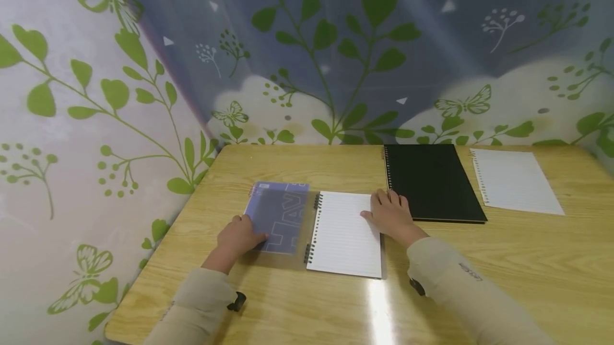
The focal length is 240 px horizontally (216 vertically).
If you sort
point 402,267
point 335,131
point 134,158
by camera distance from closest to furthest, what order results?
point 402,267
point 134,158
point 335,131

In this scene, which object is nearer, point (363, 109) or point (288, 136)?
point (363, 109)

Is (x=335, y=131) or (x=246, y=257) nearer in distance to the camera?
(x=246, y=257)

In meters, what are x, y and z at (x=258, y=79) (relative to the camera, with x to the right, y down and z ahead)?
(-0.120, -0.256, 0.600)

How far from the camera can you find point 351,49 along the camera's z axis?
49.7 centimetres

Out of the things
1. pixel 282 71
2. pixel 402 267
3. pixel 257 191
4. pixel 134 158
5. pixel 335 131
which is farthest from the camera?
pixel 335 131

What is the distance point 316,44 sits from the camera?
508mm

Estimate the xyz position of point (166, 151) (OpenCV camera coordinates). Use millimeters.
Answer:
(-337, -57, 579)

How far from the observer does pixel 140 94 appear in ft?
1.674

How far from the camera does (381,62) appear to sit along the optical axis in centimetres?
50.4

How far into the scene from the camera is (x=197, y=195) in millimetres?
663

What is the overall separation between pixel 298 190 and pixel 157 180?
0.332 meters

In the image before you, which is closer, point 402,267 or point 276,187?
point 402,267

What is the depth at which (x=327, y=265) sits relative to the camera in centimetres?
46.3

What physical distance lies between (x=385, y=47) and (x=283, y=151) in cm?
41.9

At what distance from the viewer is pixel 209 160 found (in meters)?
0.753

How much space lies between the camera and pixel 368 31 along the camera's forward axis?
1.514ft

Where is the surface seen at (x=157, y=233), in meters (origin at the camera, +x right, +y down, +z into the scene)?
(-0.354, 0.162, 0.573)

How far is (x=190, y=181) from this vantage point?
0.658 m

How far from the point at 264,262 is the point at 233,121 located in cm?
46.9

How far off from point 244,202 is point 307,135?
0.291 m

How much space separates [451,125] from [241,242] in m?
0.588

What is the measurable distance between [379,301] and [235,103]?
2.064 feet
